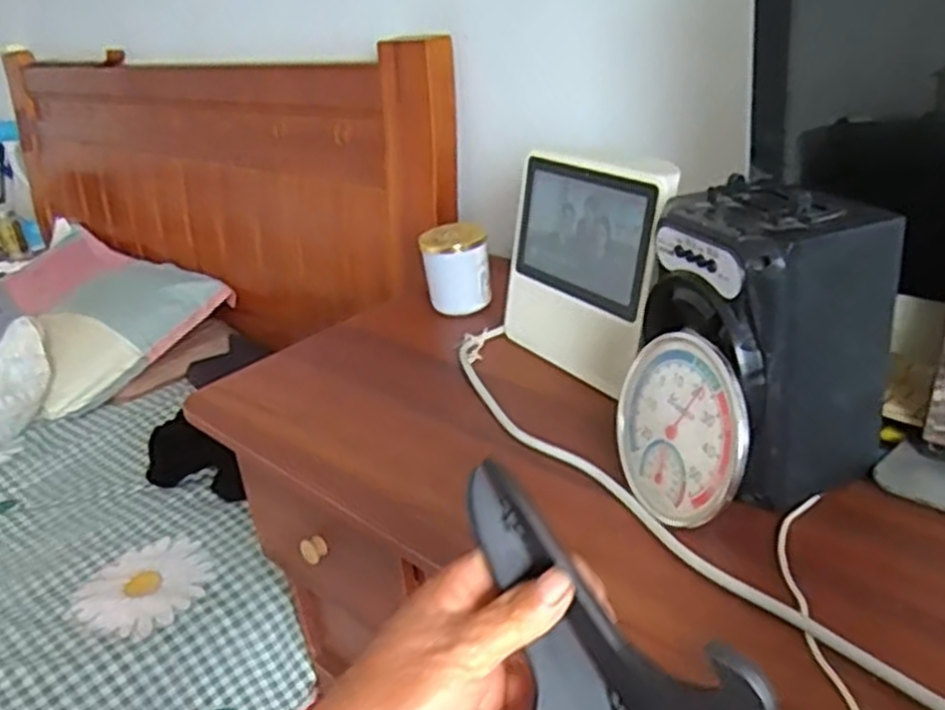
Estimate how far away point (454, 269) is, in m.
0.85
